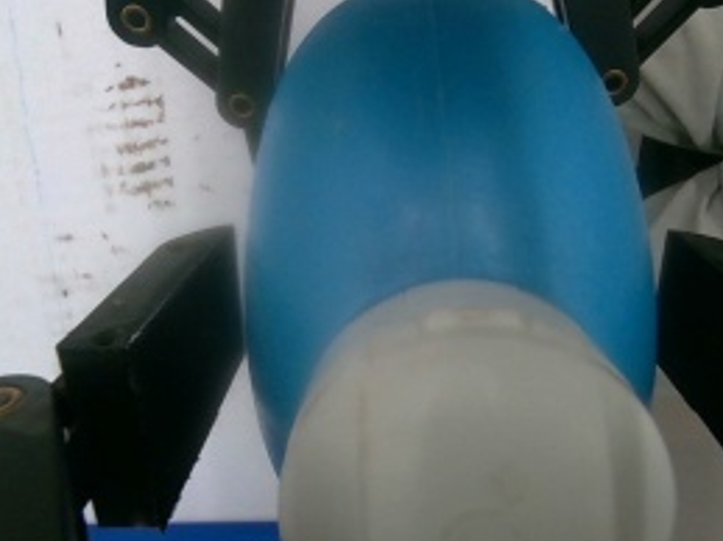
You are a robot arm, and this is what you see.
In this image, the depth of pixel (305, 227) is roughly 74 millimetres.
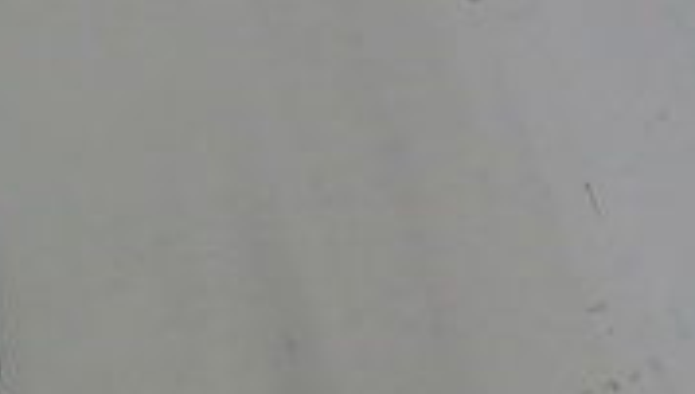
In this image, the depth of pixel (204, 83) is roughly 310 millimetres.
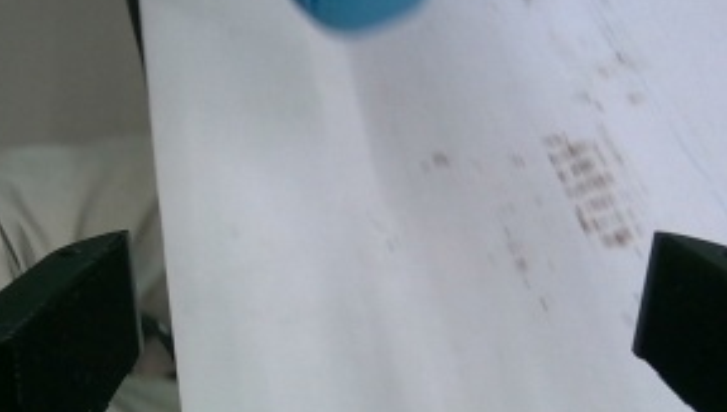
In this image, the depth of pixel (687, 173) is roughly 316 millimetres.
